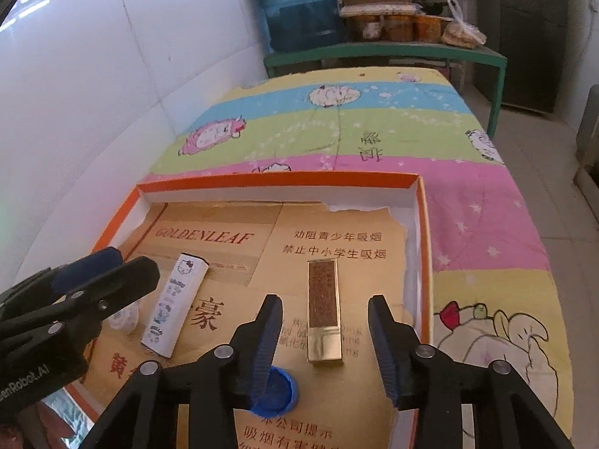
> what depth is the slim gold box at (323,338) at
12.5 cm
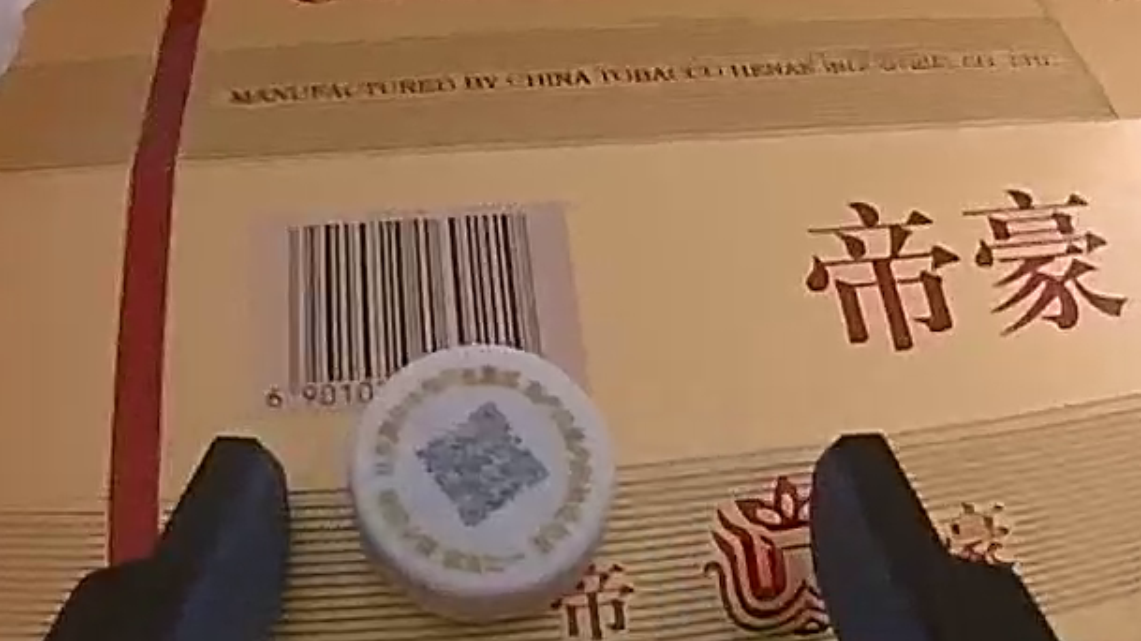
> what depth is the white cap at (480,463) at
11.9 cm
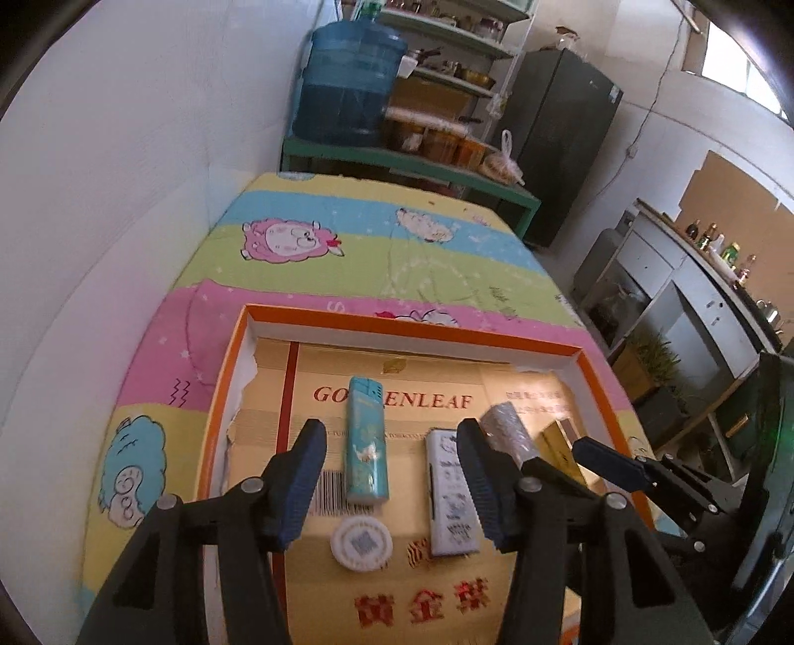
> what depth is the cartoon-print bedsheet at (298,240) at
32.0 cm
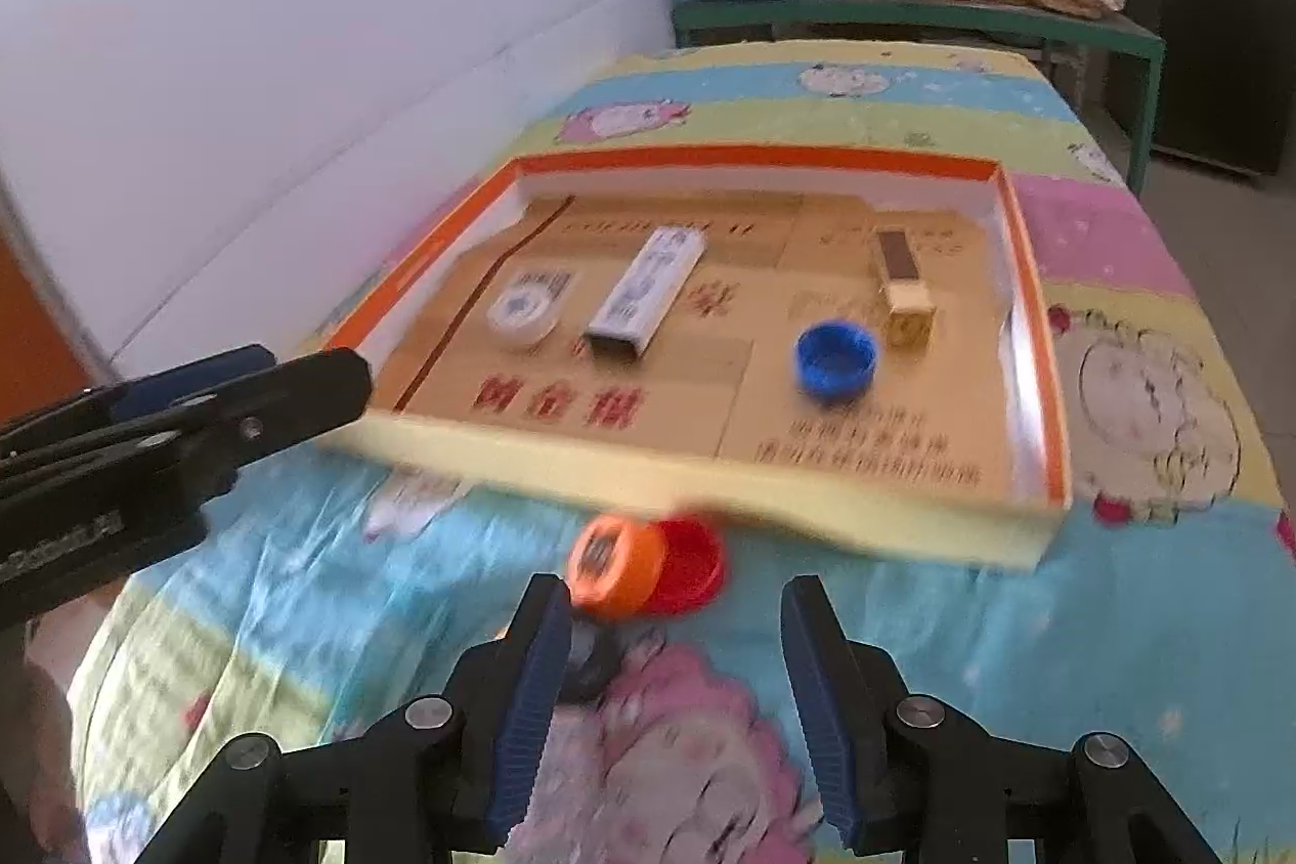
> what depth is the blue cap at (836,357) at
23.7 cm
